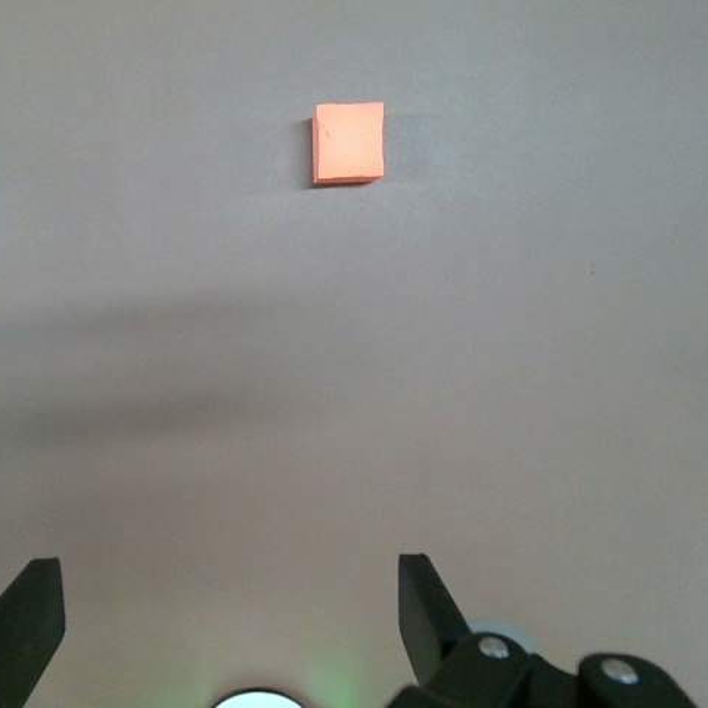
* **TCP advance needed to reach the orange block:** 374 mm
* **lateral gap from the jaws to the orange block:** 83 mm right
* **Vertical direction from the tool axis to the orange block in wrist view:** up
